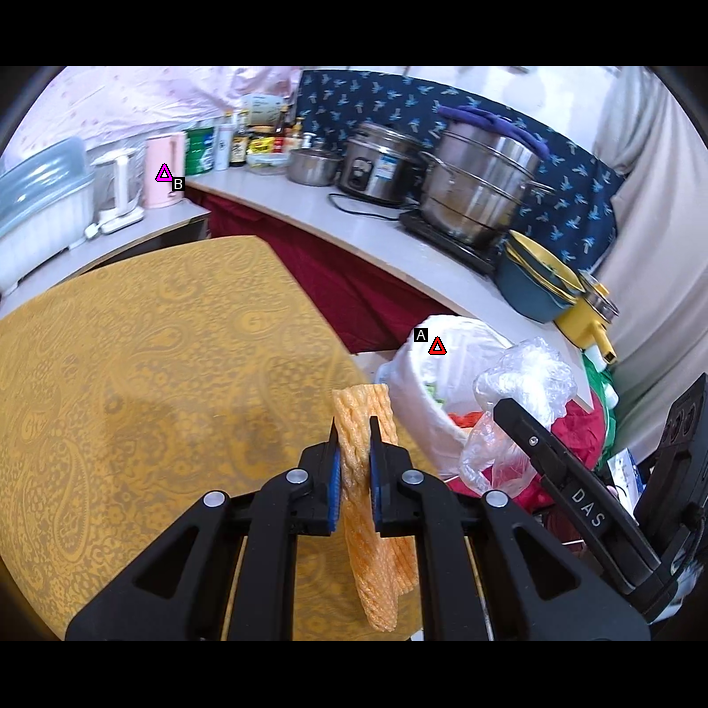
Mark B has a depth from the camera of 20.4 inches.
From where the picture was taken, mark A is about 18.4 inches away.
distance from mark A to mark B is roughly 34.6 inches
